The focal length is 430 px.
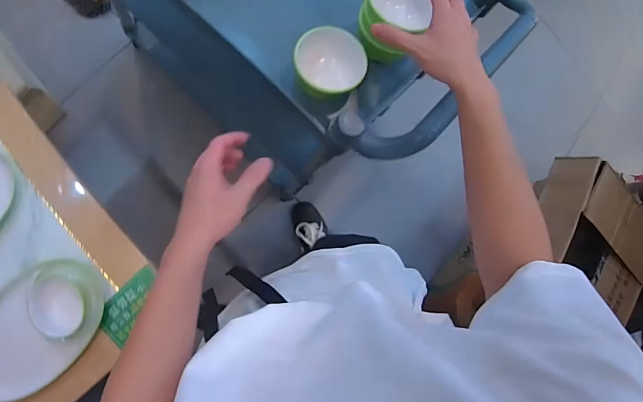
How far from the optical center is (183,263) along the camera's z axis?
0.417 meters

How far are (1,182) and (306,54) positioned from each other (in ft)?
1.959

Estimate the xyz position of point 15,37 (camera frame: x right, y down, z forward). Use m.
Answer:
(-1.279, -0.739, 1.407)

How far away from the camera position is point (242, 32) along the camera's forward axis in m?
0.677

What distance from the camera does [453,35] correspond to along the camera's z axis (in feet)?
1.454

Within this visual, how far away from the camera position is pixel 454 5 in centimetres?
46.7

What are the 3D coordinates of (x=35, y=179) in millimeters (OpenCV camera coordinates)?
(-525, -45, 669)

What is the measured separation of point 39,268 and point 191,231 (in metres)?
0.434

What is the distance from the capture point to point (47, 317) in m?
0.590

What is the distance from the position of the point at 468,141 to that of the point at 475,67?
0.266 feet

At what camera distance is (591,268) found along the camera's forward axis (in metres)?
0.994

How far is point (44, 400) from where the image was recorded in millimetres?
608

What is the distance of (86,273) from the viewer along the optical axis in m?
0.658

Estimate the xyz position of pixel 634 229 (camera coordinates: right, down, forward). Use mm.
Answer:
(907, 66, 982)

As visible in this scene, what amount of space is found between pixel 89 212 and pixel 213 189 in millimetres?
398

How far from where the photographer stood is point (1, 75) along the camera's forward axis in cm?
90.6
